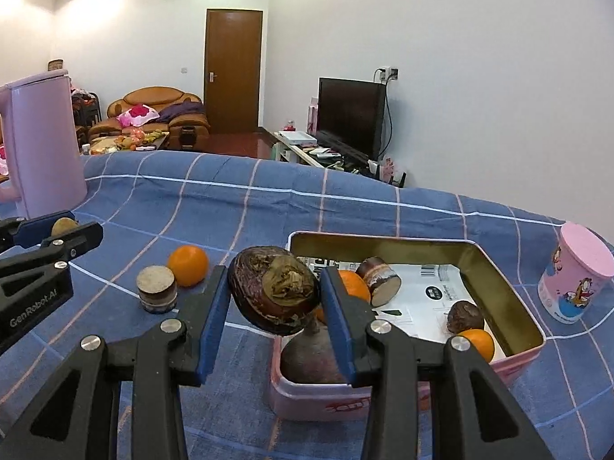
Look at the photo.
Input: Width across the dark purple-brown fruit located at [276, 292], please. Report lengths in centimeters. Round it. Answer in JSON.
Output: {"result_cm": 4}
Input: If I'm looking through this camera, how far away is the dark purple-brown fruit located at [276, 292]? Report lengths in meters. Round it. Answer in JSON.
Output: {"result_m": 0.10}
